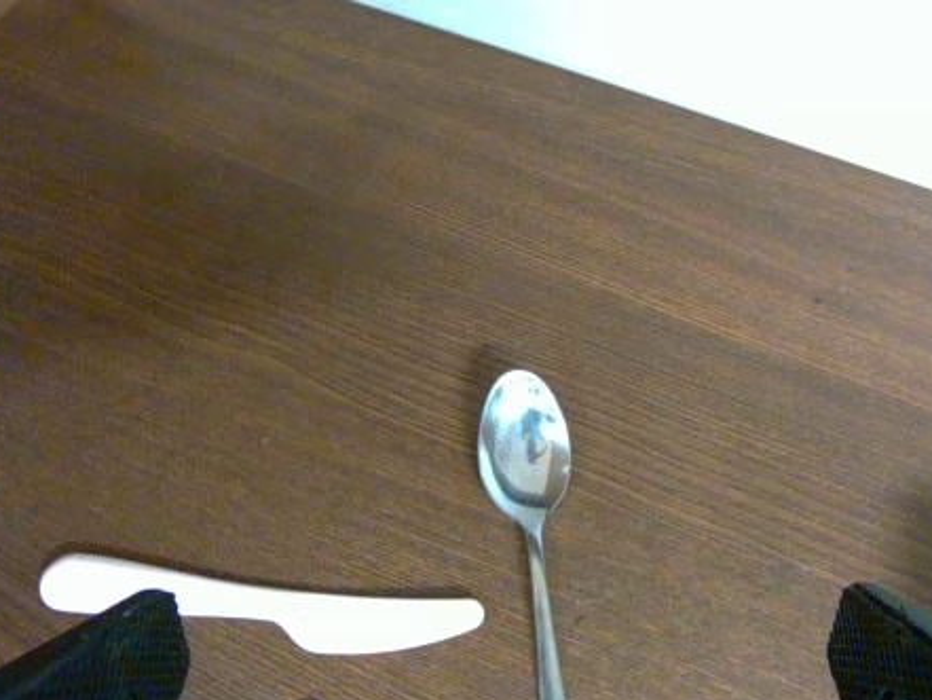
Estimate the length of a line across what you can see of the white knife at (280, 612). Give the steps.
Real size ≈ 17.2 cm
Edge pixels: (40, 584), (462, 634)
Size in the image = √((462 − 40)² + (634 − 584)²) = 425 px
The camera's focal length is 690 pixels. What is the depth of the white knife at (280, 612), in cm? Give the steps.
Distance = focal length × real size ÷ size in the image = 690 × 17.2 ÷ 425 = 27.9 cm
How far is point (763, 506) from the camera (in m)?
0.309
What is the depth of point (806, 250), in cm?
37.4
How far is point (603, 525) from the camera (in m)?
0.302
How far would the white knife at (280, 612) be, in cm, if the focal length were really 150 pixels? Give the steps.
Distance = focal length × real size ÷ size in the image = 150 × 17.2 ÷ 425 = 6.1 cm
